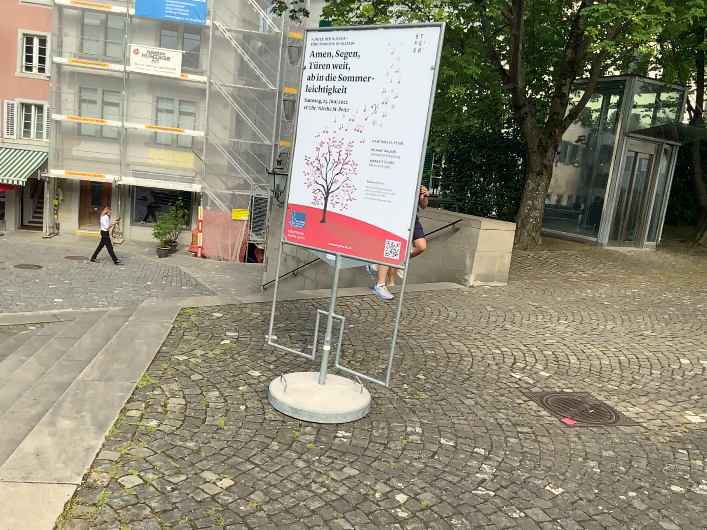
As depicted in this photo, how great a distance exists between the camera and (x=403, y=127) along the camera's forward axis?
3.26 metres

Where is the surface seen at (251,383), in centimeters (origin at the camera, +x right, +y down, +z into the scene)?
(-60, 74, 367)

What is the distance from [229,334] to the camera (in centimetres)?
452

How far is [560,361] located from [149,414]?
3.28m

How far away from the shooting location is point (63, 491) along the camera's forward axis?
2334mm

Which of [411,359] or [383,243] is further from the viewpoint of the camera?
[411,359]

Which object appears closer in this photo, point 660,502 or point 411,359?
point 660,502

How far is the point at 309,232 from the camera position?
3660 millimetres

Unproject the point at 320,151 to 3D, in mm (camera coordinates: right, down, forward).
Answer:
(-168, -695, 3611)

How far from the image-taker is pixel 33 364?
3.96 metres

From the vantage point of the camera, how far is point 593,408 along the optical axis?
13.1 feet

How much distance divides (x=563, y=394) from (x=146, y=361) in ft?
9.32

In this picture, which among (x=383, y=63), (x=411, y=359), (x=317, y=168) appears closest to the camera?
(x=383, y=63)

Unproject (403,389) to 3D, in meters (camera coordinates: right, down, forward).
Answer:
(0.37, 0.82, 3.91)

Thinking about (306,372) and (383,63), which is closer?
(383,63)

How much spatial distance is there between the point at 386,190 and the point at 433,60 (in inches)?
29.1

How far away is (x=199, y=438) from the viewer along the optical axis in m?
2.90

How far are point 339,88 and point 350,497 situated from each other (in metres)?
2.26

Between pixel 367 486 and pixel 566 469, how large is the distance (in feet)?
3.74

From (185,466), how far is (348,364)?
1745 millimetres

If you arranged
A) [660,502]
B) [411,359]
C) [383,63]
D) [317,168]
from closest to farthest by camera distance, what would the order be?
[660,502]
[383,63]
[317,168]
[411,359]

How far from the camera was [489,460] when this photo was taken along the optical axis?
121 inches

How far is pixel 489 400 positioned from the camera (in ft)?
12.8
